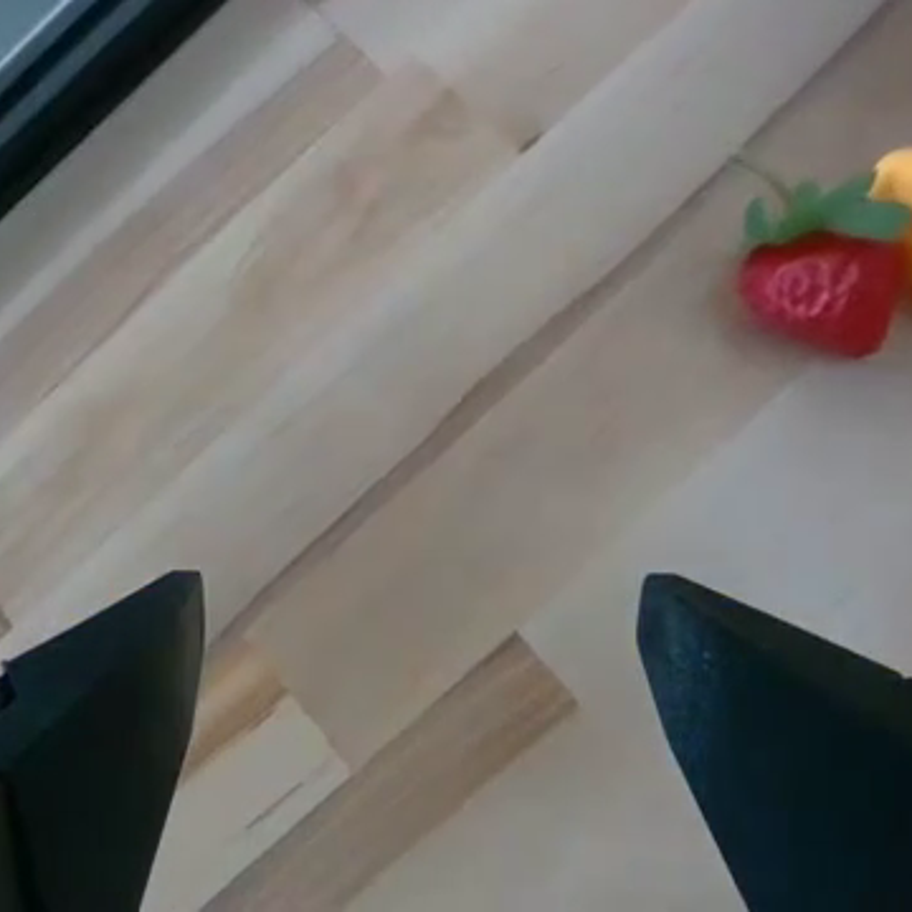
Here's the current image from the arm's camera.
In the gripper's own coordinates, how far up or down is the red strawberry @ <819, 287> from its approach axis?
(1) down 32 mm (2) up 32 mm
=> 2
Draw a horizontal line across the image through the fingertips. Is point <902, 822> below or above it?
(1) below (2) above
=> 1
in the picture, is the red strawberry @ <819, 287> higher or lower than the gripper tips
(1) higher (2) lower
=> 1
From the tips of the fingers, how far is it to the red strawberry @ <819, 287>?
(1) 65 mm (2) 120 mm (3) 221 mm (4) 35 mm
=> 2
